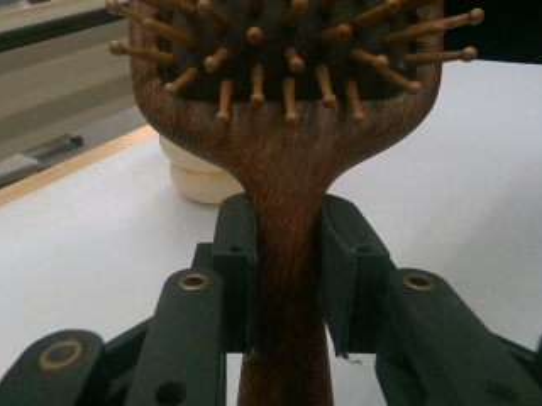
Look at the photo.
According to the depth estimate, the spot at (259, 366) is 93 millimeters from the camera.
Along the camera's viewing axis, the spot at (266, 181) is 92 millimeters out.
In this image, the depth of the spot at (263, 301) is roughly 92 millimeters.
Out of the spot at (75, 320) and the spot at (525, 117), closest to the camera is the spot at (75, 320).
